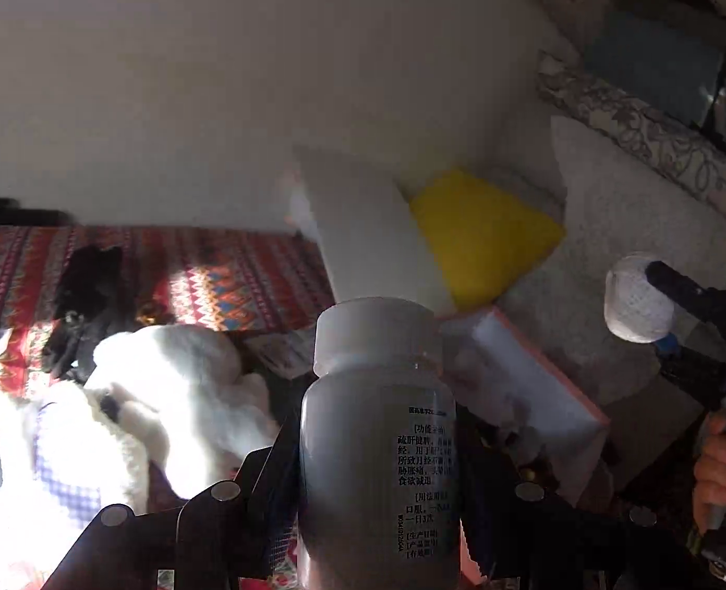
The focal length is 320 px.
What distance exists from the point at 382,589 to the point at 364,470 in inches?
1.34

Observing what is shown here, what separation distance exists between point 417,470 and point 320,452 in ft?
0.086

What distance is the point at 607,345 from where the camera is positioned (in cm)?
57.7

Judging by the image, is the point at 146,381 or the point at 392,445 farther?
the point at 146,381

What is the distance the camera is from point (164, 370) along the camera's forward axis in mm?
253

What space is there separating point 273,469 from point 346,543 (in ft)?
0.090

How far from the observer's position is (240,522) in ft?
0.201

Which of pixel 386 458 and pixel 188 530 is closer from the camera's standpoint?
pixel 188 530

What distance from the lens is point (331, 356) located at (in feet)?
0.330

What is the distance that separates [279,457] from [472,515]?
55 millimetres

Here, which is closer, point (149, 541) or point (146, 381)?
point (149, 541)

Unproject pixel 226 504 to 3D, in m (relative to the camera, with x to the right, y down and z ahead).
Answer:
(-0.033, 0.049, 0.064)

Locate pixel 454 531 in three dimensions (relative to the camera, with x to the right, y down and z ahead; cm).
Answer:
(2.5, 6.6, 7.5)

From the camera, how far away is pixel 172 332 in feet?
0.907

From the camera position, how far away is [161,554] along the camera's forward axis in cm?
4.7

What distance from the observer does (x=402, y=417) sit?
8.2 centimetres

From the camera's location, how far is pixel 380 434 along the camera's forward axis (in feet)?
0.262

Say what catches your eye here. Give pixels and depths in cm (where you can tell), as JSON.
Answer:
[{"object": "grey pill bottle", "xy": [378, 462], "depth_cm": 7.7}, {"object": "red patterned cloth", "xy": [238, 279]}, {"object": "white plush toy", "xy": [138, 394]}]
